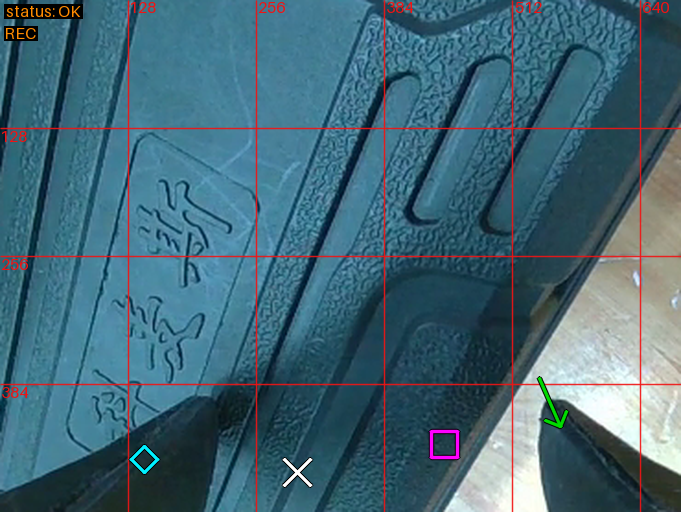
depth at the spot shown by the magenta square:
13.1 centimetres
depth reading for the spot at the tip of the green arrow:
12.4 centimetres
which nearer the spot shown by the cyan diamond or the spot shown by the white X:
the spot shown by the cyan diamond
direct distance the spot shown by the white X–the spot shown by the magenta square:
3.4 centimetres
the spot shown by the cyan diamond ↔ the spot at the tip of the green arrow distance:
7.1 centimetres
